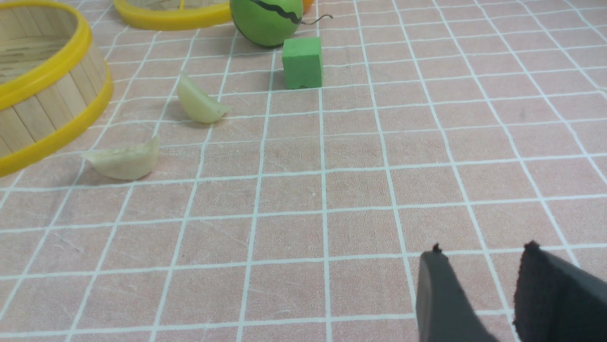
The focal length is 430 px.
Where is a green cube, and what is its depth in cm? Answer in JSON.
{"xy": [302, 55], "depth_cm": 39.6}
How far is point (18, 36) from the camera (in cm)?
47.8
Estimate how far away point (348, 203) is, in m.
0.307
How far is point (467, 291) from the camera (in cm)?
25.1
